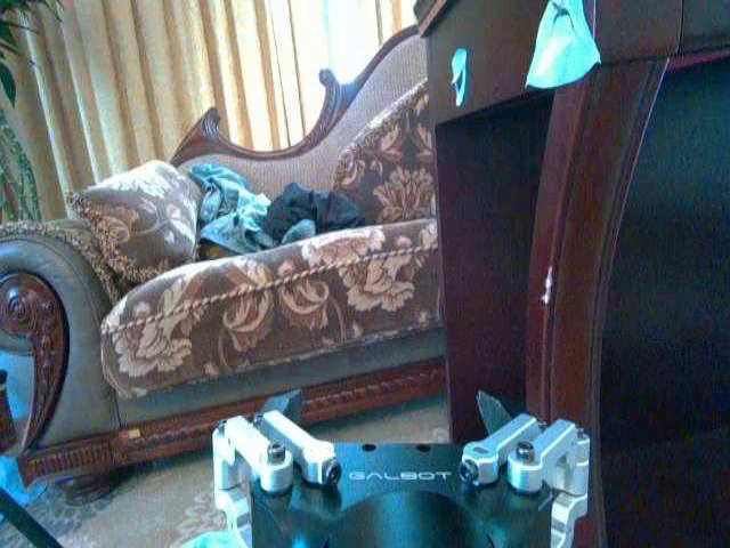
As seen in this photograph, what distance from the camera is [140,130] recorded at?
90.78 inches

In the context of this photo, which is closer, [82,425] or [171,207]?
[82,425]

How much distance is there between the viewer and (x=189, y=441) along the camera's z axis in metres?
1.08

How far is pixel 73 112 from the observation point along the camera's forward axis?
225.2 centimetres

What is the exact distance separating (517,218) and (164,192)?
1.13 meters

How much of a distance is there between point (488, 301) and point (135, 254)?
953 mm

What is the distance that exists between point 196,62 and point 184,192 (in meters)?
1.21

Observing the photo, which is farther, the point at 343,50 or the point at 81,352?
the point at 343,50

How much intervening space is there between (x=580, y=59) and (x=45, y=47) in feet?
9.72

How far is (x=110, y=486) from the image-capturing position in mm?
1118

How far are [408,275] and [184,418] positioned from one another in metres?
0.72

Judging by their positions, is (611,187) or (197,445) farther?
(197,445)

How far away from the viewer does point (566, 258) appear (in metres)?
0.34

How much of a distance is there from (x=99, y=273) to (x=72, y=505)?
0.54 metres

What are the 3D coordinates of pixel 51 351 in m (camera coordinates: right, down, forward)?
(-0.855, 0.145, 0.992)

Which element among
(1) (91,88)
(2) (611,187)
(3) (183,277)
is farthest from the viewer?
(1) (91,88)

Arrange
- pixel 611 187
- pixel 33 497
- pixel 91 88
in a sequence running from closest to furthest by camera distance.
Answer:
pixel 611 187 → pixel 33 497 → pixel 91 88

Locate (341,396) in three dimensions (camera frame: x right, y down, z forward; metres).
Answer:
(-0.081, 0.261, 1.106)

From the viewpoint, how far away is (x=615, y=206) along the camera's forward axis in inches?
12.71

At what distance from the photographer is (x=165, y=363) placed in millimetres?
962

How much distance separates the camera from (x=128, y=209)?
1070mm

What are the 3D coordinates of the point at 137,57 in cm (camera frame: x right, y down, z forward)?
(-141.7, -101.8, 225.6)

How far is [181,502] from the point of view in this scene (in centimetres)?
103.7
